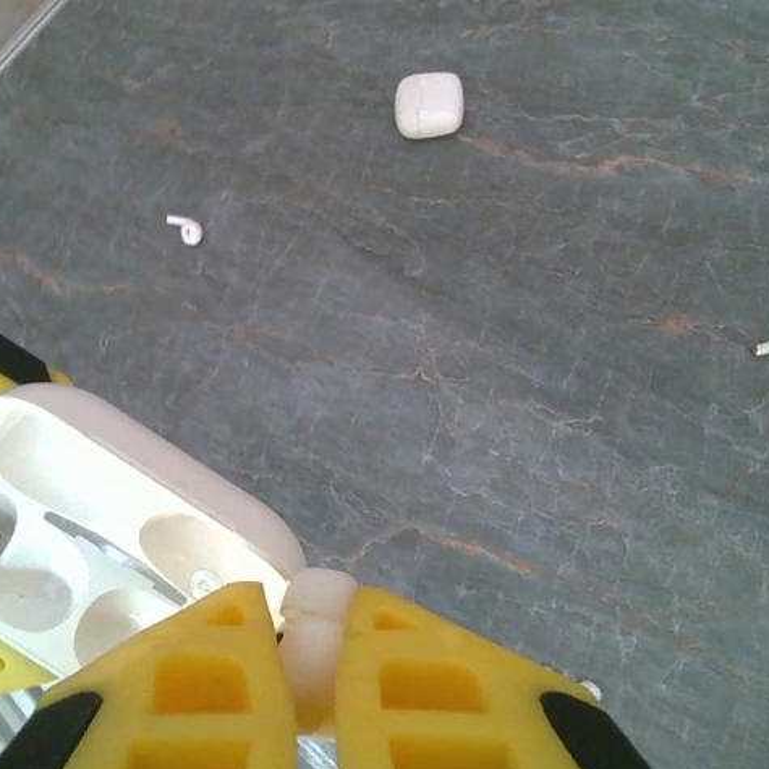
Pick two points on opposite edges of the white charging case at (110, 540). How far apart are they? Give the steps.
Real size ≈ 4.2 cm
Endpoints: (35, 661), (171, 444)
Size in the image = sqrt((171 - 35)^2 + (661 - 444)^2) = 256 px
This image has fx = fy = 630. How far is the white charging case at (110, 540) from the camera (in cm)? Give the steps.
Depth = focal length * real size / size in the image = 630 * 4.2 / 256 = 10.3 cm
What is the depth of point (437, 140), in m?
0.432
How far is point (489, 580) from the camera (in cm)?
35.9
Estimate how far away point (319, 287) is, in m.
0.424
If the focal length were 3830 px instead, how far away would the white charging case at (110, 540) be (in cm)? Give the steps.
Depth = focal length * real size / size in the image = 3830 * 4.2 / 256 = 62.8 cm
